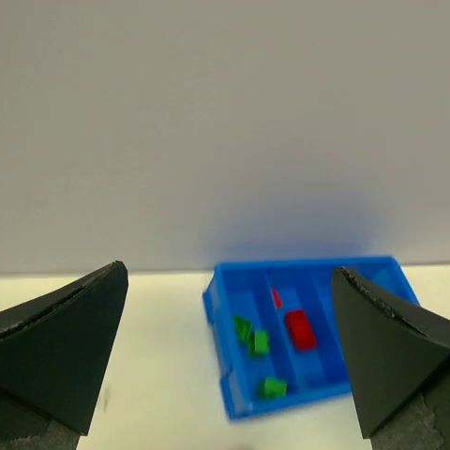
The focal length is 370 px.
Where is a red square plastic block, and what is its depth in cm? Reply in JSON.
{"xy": [296, 321], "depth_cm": 57.7}
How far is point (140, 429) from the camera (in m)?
0.439
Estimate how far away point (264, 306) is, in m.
0.564
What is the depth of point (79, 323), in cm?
10.7
